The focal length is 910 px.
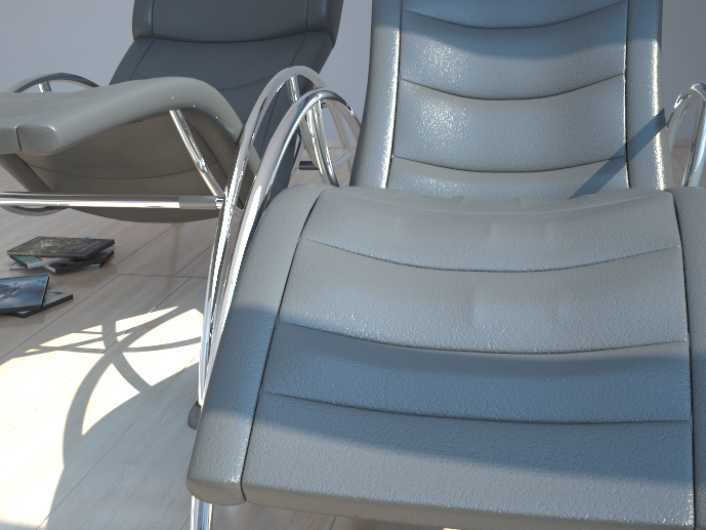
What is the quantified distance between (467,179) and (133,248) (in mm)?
1555

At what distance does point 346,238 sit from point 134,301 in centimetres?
146

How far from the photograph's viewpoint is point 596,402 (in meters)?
1.07

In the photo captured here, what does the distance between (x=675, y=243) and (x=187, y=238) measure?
2328 millimetres

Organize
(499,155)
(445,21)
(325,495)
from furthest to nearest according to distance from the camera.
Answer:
(445,21) > (499,155) > (325,495)

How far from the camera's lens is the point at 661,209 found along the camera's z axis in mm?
1351

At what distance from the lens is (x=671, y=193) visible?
1435 millimetres

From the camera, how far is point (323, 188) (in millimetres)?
1567

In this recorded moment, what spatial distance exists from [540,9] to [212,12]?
131 cm

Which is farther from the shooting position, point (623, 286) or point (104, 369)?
point (104, 369)

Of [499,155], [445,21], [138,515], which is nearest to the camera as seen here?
[138,515]

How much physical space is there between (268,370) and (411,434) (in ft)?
0.66

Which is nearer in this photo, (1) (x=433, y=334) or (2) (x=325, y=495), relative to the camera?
(2) (x=325, y=495)

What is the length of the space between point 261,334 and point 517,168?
1077 millimetres

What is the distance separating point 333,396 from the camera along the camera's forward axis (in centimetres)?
112

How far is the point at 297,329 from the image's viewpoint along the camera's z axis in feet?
3.98

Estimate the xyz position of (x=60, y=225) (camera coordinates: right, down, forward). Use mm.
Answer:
(-1176, -161, 3600)

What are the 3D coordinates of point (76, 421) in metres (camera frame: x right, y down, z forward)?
(-0.60, 0.34, 1.94)

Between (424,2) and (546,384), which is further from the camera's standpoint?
(424,2)

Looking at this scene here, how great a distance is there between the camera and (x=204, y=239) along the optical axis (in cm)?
332

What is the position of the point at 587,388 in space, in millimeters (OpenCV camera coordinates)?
(275, 144, 1088)

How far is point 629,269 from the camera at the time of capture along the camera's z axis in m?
1.24

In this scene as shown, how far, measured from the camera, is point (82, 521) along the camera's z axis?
5.17ft
